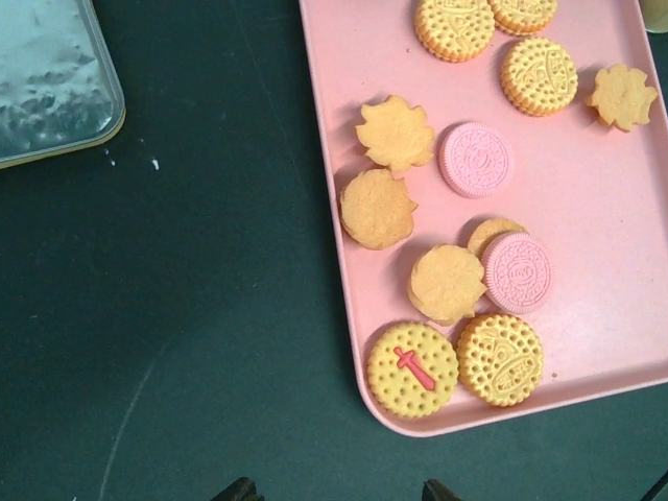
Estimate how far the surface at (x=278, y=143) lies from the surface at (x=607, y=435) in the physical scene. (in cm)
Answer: 24.8 centimetres.
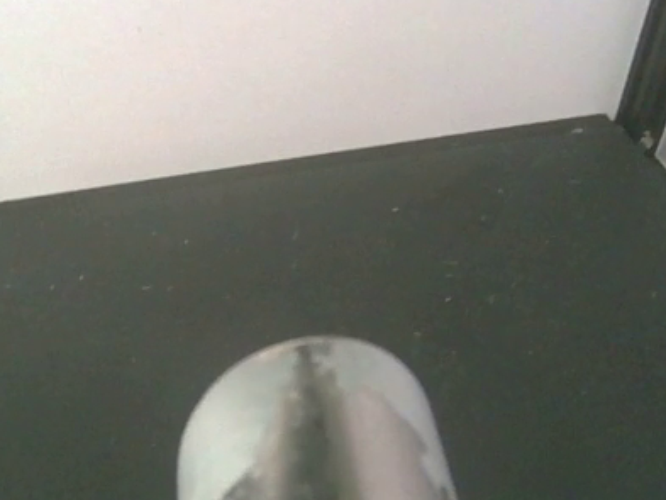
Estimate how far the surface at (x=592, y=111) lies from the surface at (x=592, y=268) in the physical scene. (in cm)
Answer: 19.5 centimetres.
